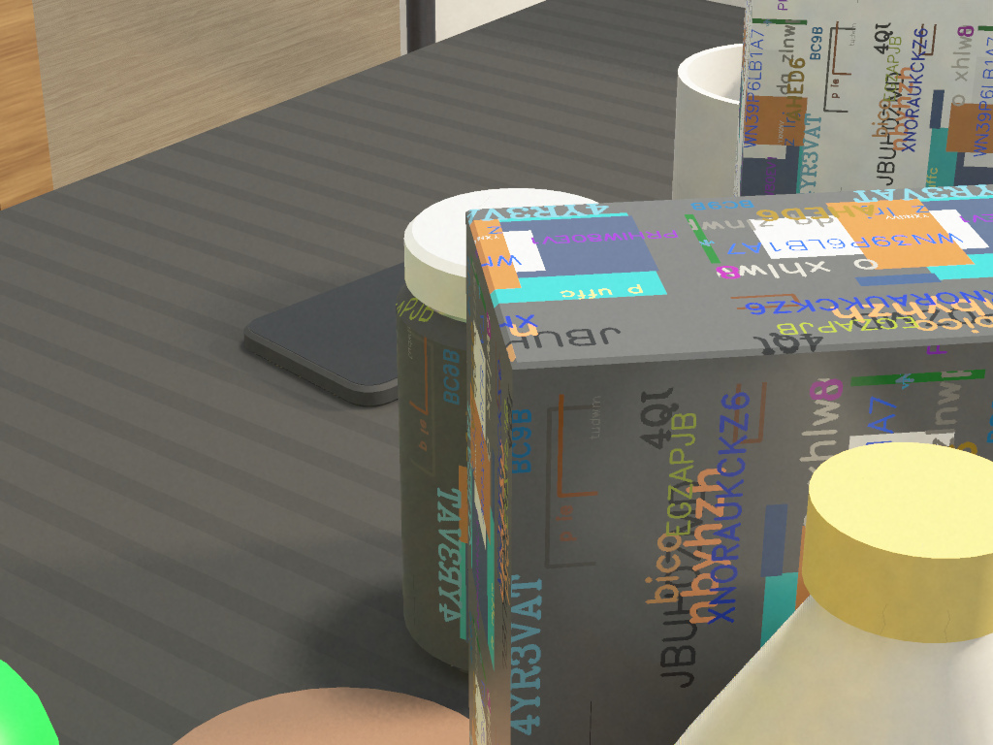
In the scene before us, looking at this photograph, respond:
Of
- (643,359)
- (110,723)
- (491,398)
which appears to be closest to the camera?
(643,359)

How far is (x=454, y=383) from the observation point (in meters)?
0.460

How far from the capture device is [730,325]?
0.298 m

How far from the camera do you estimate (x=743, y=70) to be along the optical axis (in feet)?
1.622

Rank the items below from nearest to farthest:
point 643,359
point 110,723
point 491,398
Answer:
point 643,359, point 491,398, point 110,723

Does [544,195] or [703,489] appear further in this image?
[544,195]

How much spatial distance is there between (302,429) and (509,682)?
32.0 centimetres

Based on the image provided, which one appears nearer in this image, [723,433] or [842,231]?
[723,433]

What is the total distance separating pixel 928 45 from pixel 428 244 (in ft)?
0.416

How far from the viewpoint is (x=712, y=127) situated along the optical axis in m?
0.647

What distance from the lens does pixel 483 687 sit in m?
0.360

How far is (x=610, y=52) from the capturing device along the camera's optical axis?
0.986 m

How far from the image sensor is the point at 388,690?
49.9 cm

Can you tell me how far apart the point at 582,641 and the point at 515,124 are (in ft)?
1.968

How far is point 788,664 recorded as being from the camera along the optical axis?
0.856 feet

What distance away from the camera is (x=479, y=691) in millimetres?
368

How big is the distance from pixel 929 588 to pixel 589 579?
76mm

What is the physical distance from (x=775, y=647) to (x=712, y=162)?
0.403m

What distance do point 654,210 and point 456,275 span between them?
0.116 m

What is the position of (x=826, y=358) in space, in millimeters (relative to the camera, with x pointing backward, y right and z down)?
(-292, 51, -2)

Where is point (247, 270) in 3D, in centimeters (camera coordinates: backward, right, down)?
(-74.0, -9.7, -4.0)

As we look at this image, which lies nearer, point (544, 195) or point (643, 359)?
point (643, 359)

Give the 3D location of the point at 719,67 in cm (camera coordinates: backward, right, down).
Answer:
(-69.3, 8.2, -11.2)
